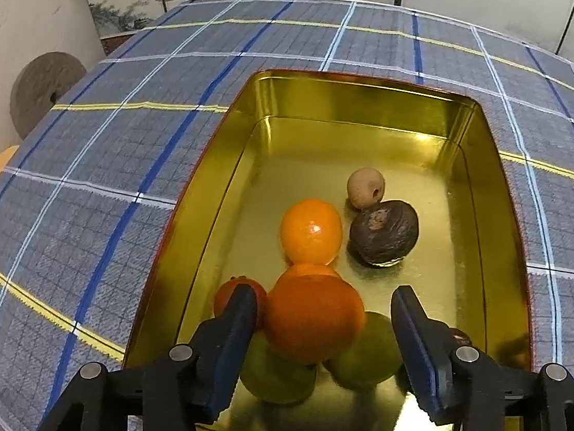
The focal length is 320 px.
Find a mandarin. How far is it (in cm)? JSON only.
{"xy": [310, 223], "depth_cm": 16.4}
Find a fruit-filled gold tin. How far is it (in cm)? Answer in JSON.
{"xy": [296, 132], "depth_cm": 24.7}
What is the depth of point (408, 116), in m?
0.237
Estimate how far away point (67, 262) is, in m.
0.176
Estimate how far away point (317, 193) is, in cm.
21.4
